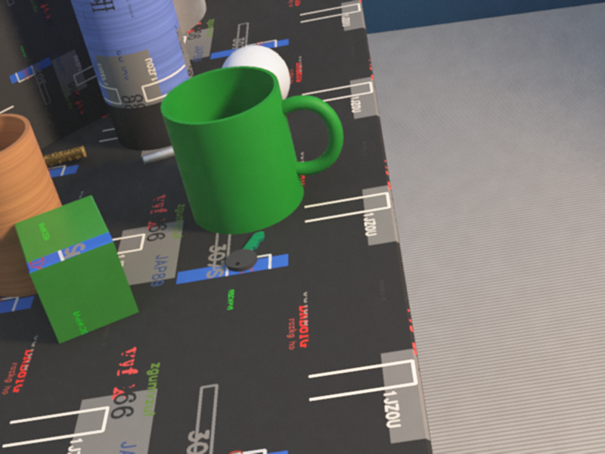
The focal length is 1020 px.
Query: Out of the key located at (245, 255) and the spot at pixel (119, 124), which one is the farther away?
Result: The spot at pixel (119, 124).
Query: does the box located at (76, 268) exceed 40 cm in distance from the camera
Answer yes or no.
Result: Yes.
Query: how far is the spot at pixel (528, 259) from the key located at (245, 255) in real life
Result: 150.7 cm.
Query: Find the depth of the mug located at (242, 149).
Result: 67.1 cm.
